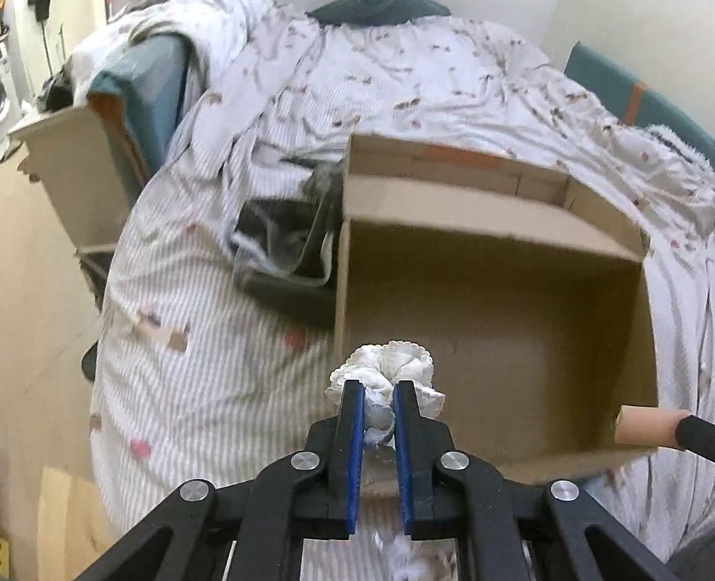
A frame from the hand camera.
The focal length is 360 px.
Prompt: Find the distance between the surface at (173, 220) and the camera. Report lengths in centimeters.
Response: The depth is 41.4 cm.

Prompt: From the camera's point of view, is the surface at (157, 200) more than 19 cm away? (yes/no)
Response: Yes.

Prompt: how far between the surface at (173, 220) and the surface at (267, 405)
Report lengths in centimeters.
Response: Just about 26.6 cm.

